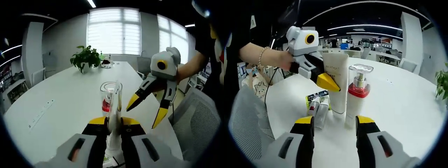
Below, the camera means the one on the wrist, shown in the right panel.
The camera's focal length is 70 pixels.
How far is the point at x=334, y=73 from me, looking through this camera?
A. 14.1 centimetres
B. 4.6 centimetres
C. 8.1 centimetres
A
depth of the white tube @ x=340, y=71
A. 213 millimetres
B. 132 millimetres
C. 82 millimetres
B
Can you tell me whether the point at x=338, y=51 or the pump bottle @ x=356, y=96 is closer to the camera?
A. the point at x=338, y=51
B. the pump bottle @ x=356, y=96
B
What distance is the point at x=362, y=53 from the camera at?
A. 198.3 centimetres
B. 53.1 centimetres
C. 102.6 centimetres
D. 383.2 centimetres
A
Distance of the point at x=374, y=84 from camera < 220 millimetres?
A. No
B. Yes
A
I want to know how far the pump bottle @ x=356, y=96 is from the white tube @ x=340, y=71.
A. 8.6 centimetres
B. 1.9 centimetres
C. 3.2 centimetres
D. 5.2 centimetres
D
